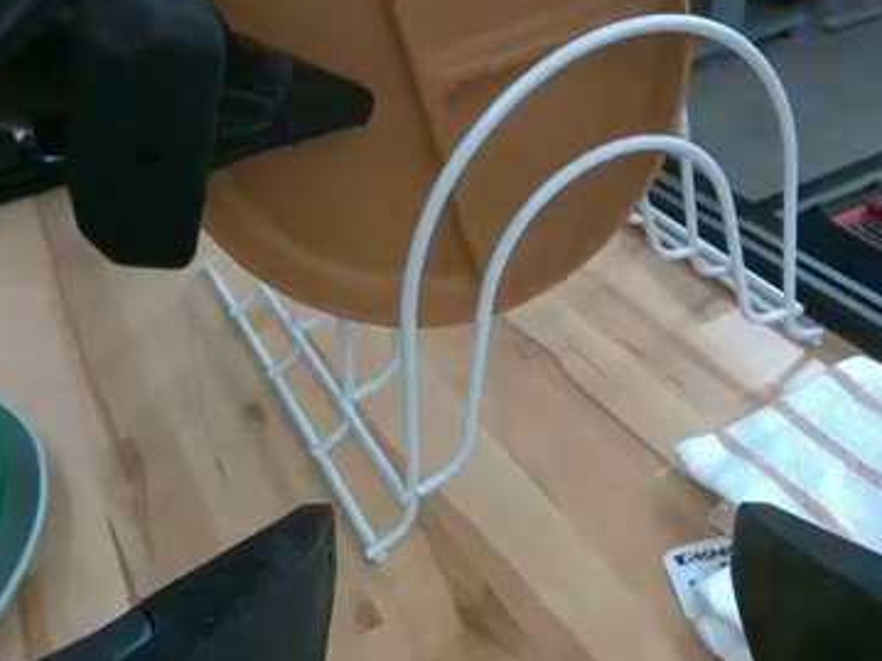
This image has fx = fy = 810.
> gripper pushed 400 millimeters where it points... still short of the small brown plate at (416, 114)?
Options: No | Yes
No
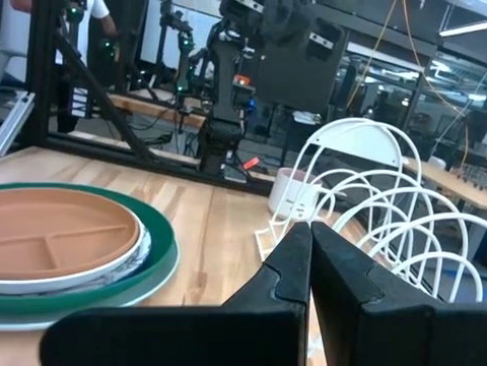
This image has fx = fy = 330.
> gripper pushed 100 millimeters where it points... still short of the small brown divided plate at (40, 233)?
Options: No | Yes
Yes
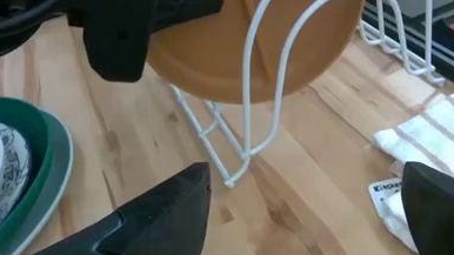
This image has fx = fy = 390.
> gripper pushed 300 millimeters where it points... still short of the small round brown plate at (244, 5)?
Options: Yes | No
No
